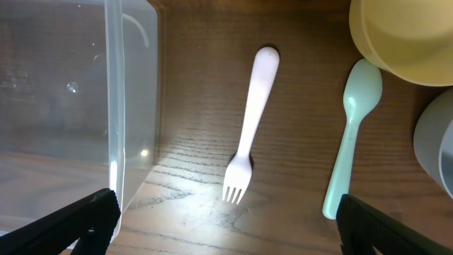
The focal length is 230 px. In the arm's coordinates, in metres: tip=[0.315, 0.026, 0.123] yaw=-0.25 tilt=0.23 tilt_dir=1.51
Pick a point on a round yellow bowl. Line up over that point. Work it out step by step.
Round yellow bowl: at (403, 35)
Spot straight below the gripper: (231, 135)
Error right in the picture ≈ 0.149 m
Error up in the picture ≈ 0.093 m
Picture right, in the arm's axes = (cos(yaw), sin(yaw)) = (cos(-0.25), sin(-0.25)) = (0.969, -0.247)
Picture up, in the arm's axes = (-sin(yaw), cos(yaw)) = (0.247, 0.969)
Move = error right × picture right + error up × picture up = 0.149 × (0.969, -0.247) + 0.093 × (0.247, 0.969) = (0.167, 0.053) m
Goal = tip + move = (0.315, 0.026) + (0.167, 0.053) = (0.482, 0.079) m
Distance to move = √(0.167² + 0.053²) = 0.175 m
Lined up before moving (within 0.02 m)? 0.175 ≥ 0.02, so no
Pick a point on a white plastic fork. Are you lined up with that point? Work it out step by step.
White plastic fork: at (249, 121)
Spot straight below the gripper: (231, 135)
Error right in the picture ≈ 0.018 m
Error up in the picture ≈ 0.015 m
Picture right, in the arm's axes = (cos(yaw), sin(yaw)) = (cos(-0.25), sin(-0.25)) = (0.969, -0.247)
Picture up, in the arm's axes = (-sin(yaw), cos(yaw)) = (0.247, 0.969)
Move = error right × picture right + error up × picture up = 0.018 × (0.969, -0.247) + 0.015 × (0.247, 0.969) = (0.021, 0.010) m
Goal = tip + move = (0.315, 0.026) + (0.021, 0.010) = (0.336, 0.036) m
Distance to move = √(0.021² + 0.010²) = 0.023 m
Lined up (within 0.02 m)? 0.023 ≥ 0.02, so no
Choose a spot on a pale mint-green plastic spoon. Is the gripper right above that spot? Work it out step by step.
Pale mint-green plastic spoon: at (352, 134)
Spot straight below the gripper: (231, 135)
Error right in the picture ≈ 0.114 m
Error up in the picture ≈ 0.004 m
Picture right, in the arm's axes = (cos(yaw), sin(yaw)) = (cos(-0.25), sin(-0.25)) = (0.969, -0.247)
Picture up, in the arm's axes = (-sin(yaw), cos(yaw)) = (0.247, 0.969)
Move = error right × picture right + error up × picture up = 0.114 × (0.969, -0.247) + 0.004 × (0.247, 0.969) = (0.111, -0.024) m
Goal = tip + move = (0.315, 0.026) + (0.111, -0.024) = (0.426, 0.002) m
Distance to move = √(0.111² + (-0.024)²) = 0.114 m
Lined up (within 0.02 m)? 0.114 ≥ 0.02, so no
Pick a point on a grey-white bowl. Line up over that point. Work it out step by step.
Grey-white bowl: at (437, 153)
Spot straight below the gripper: (231, 135)
Error right in the picture ≈ 0.159 m
Error up in the picture ≈ 0.000 m
Picture right, in the arm's axes = (cos(yaw), sin(yaw)) = (cos(-0.25), sin(-0.25)) = (0.969, -0.247)
Picture up, in the arm's axes = (-sin(yaw), cos(yaw)) = (0.247, 0.969)
Move = error right × picture right + error up × picture up = 0.159 × (0.969, -0.247) + 0.000 × (0.247, 0.969) = (0.154, -0.039) m
Goal = tip + move = (0.315, 0.026) + (0.154, -0.039) = (0.469, -0.013) m
Distance to move = √(0.154² + (-0.039)²) = 0.159 m
Lined up before moving (within 0.02 m)? 0.159 ≥ 0.02, so no
